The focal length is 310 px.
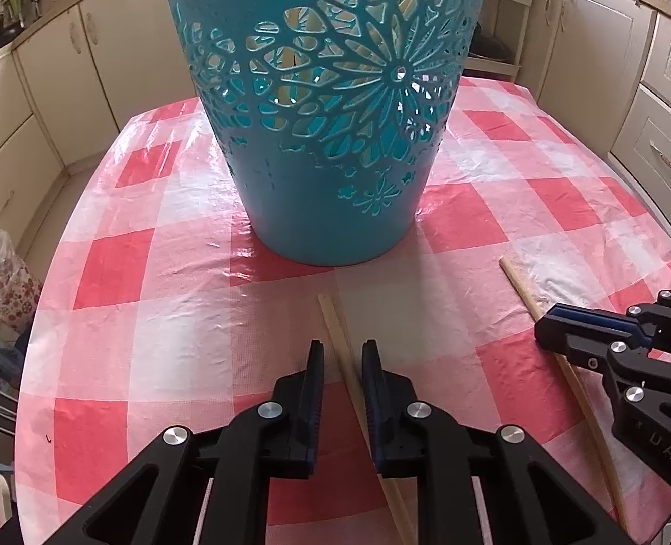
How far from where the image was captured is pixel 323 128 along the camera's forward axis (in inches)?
3.60

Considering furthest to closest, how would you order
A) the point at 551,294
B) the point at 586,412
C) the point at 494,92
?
the point at 494,92 > the point at 551,294 > the point at 586,412

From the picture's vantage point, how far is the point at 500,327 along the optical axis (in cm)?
13.6

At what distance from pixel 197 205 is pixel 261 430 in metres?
0.162

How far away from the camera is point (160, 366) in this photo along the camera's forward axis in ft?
0.409

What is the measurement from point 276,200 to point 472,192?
141 millimetres

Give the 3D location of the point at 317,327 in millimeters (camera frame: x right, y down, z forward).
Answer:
(-8, 25, 139)

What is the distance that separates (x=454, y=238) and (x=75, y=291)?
23.9 centimetres

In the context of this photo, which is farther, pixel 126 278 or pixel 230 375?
pixel 126 278

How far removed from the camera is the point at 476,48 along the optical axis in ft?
2.381

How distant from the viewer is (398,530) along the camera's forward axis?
3.32 inches

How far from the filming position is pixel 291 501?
93 mm

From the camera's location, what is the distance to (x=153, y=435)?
104 mm

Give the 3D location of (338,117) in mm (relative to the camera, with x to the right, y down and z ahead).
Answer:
(1, -48, 88)

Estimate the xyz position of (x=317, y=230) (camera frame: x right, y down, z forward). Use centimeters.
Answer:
(-0.8, -1.9, 13.5)

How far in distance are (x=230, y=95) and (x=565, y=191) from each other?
251mm

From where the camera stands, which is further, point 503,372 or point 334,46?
point 503,372

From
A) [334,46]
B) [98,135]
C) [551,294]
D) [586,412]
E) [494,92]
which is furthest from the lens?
[98,135]

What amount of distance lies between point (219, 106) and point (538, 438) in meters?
0.187

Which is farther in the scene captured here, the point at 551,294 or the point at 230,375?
the point at 551,294

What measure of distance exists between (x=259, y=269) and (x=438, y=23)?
136 millimetres

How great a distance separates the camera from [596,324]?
9.8 cm

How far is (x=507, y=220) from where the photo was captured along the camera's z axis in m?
0.179
